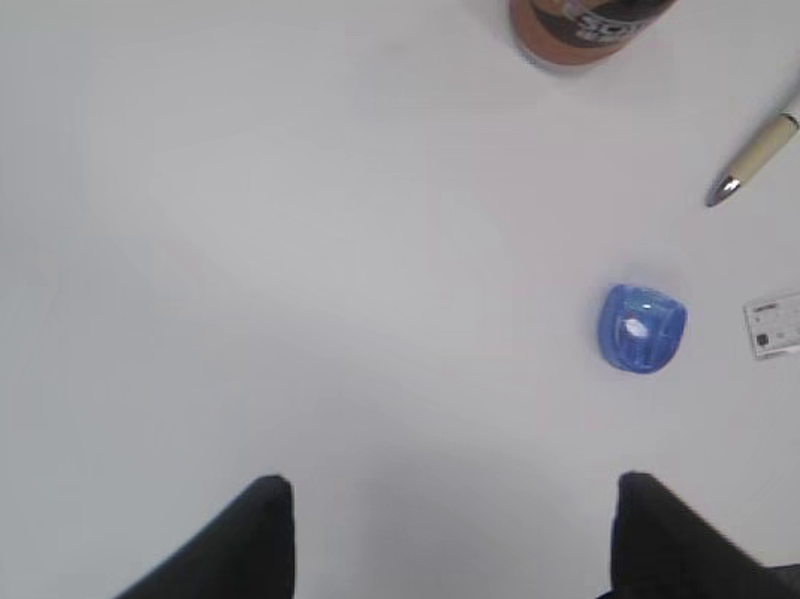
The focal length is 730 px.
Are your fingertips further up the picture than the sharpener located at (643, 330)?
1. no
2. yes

1

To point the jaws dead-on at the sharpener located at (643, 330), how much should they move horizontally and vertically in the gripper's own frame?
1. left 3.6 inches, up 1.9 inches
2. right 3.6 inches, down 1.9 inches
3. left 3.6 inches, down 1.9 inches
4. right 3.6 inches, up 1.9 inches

2

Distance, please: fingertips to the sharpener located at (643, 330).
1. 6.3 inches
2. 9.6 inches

2

